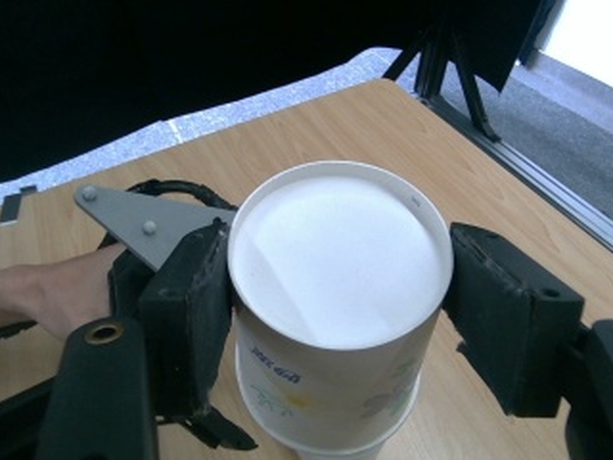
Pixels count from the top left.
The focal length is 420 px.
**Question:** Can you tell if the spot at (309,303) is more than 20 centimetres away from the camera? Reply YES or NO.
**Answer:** NO

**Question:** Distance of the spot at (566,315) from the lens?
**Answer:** 7 centimetres

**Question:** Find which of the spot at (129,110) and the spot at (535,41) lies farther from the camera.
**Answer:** the spot at (535,41)

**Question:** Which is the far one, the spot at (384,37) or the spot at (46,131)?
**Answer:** the spot at (384,37)

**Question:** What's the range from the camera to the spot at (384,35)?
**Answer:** 154 centimetres

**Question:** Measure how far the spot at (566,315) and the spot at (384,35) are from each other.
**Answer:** 166 centimetres

